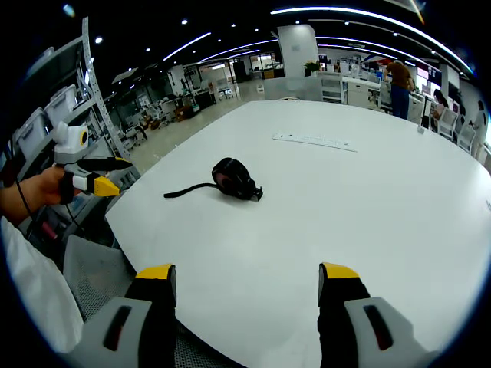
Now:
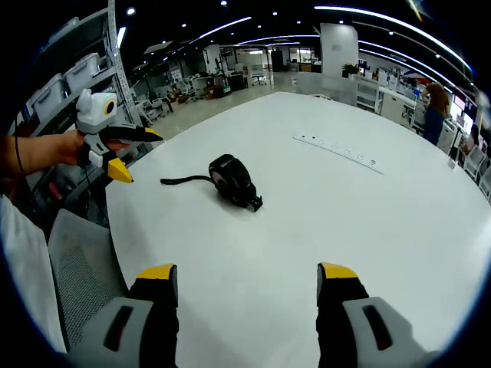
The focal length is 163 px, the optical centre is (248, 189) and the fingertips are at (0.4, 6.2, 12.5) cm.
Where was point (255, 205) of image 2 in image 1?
[258, 195]
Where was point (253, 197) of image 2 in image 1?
[254, 189]
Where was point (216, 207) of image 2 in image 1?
[223, 205]
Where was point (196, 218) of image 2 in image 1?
[208, 218]
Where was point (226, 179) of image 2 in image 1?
[230, 177]
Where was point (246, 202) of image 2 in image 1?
[250, 193]
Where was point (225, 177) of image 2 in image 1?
[229, 175]
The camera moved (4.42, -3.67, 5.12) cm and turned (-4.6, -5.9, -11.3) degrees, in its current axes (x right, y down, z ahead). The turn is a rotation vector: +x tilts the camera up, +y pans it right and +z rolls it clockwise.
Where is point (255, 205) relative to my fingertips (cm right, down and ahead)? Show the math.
Same point in image 1: (258, 195)
Lens distortion: small
Without the rotation = (258, 195) rotated by (4.6, 5.9, 11.3) degrees = (275, 186)
Disparity in x = 275 - 255 = 20 px
Pixels from centre = 275 - 248 = 27 px
Depth = (focal length × move right - pixels from centre × move ahead) / disparity = (163 × 4.42 - 27 × 5.12) / 20 = (720.46 - 138.24) / 20 = 582.22 / 20 = 29.1 cm
Right of the camera = (x - centre x) × depth / focal length = (255 - 248) × 29.1 / 163 = 1.2 cm
Down from the camera = (y - centre y) × depth / focal length = (205 - 189) × 29.1 / 163 = 2.9 cm
Offset = (right, down, depth) - fingertips = (1.2, 2.9, 29.1) - (0.4, 6.2, 12.5) = (0.8, -3.3, 16.6) cm
Between the fingers? no
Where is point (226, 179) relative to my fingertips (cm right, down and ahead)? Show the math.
Same point in image 1: (230, 177)
Lens distortion: small
Without the rotation = (230, 177) rotated by (4.6, 5.9, 11.3) degrees = (251, 162)
Disparity in x = 251 - 226 = 25 px
Pixels from centre = 251 - 248 = 3 px
Depth = (focal length × move right - pixels from centre × move ahead) / disparity = (163 × 4.42 - 3 × 5.12) / 25 = (720.46 - 15.36) / 25 = 705.1 / 25 = 28.2 cm
Right of the camera = (x - centre x) × depth / focal length = (226 - 248) × 28.2 / 163 = -3.8 cm
Down from the camera = (y - centre y) × depth / focal length = (179 - 189) × 28.2 / 163 = -1.7 cm
Offset = (right, down, depth) - fingertips = (-3.8, -1.7, 28.2) - (0.4, 6.2, 12.5) = (-4.2, -7.9, 15.7) cm
Between the fingers? no
